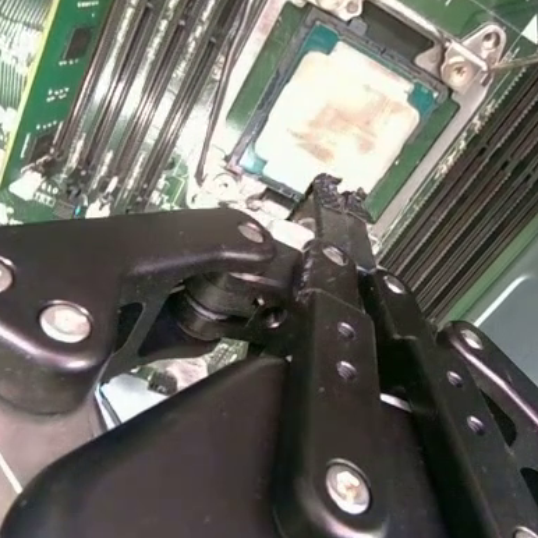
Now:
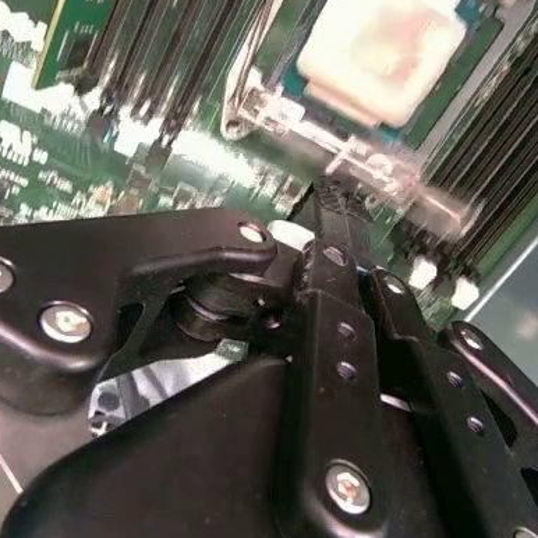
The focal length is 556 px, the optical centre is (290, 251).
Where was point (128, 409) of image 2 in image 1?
hidden
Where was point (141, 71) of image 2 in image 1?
[107, 151]
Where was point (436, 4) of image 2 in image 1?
[392, 90]
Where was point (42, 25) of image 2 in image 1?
[11, 111]
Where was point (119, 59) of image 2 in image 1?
[86, 139]
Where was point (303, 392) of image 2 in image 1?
on the gripper
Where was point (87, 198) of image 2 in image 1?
hidden
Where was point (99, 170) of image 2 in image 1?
hidden
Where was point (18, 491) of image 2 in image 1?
on the gripper
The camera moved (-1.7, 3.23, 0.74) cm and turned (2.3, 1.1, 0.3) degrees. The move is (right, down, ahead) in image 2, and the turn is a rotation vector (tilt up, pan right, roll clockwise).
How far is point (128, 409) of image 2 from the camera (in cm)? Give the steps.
In image 1: hidden, so can't triangulate
Depth by eye ≈ 19.3 cm
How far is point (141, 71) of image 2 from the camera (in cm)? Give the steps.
In image 1: (107, 151)
Lens distortion: small
Without the rotation = (107, 151) rotated by (-2.3, -1.1, -0.3) degrees = (96, 174)
Disparity in y = 174 - 71 = 103 px
Pixels from centre = 174 - 251 = -77 px
Depth = (focal length * move down - pixels from centre * move ahead) / disparity = (556 * 3.23 - (-77) * 0.74) / 103 = (1795.88 - (-56.98)) / 103 = 1852.86 / 103 = 18.0 cm
